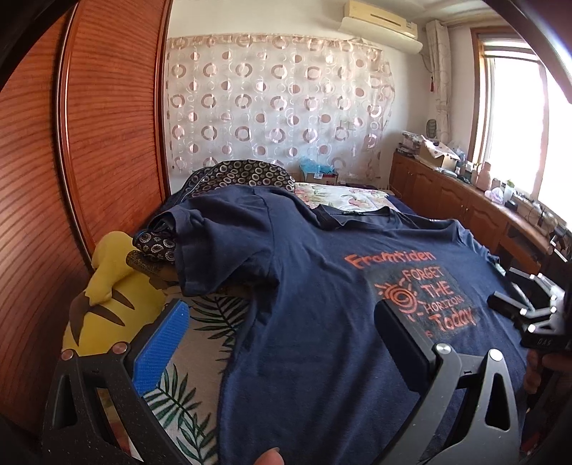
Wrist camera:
**From this vantage point, how far off is the spot at (x=335, y=135)? Tell me briefly.**
Depth: 1.915 meters.

**Which sits in front relative to the camera, the spot at (x=316, y=146) or the spot at (x=148, y=128)? Tell me briefly.**
The spot at (x=148, y=128) sits closer.

**Given 0.081 meters, is the spot at (x=362, y=403) nearer the camera than that? Write 1 for yes and 0 for no.**
0

**Which is nearer to us in this shot, the spot at (x=257, y=132) or the spot at (x=365, y=272)? Tell me briefly.**
That's the spot at (x=365, y=272).

**I'd like the distance from the camera to the spot at (x=448, y=311). Tell me briefly.**
Estimated at 0.236 meters.

